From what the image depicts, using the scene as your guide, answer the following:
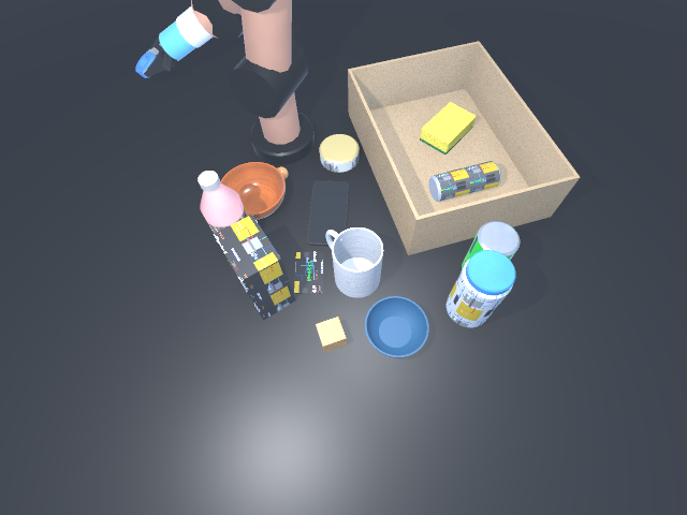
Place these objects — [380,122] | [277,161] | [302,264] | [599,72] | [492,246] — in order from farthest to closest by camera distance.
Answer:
[599,72] > [380,122] > [277,161] > [302,264] > [492,246]

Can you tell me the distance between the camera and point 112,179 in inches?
34.53

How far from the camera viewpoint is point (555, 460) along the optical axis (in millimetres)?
594

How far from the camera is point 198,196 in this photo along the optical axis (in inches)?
33.38

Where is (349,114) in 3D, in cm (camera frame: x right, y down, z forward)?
(1.4, -33.6, 94.6)

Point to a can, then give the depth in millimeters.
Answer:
(339, 152), 849 millimeters

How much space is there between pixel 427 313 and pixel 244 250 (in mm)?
335

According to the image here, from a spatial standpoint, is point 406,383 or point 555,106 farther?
point 555,106

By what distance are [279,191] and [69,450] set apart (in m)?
0.559

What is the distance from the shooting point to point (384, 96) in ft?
3.049

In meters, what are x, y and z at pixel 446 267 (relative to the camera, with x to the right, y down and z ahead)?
(0.191, 0.019, 0.752)

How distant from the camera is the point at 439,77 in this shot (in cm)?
92.9

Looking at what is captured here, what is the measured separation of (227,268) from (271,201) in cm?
16.9

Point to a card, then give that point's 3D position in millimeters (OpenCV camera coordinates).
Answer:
(309,273), at (-63, 29, 753)

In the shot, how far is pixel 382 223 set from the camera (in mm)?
803

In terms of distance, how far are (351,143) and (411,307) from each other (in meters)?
0.385

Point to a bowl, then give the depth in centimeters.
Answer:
(257,187), 84.7 centimeters

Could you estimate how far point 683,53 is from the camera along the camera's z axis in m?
1.026

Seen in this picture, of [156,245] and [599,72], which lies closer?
[156,245]

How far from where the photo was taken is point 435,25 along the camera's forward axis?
1.112 m
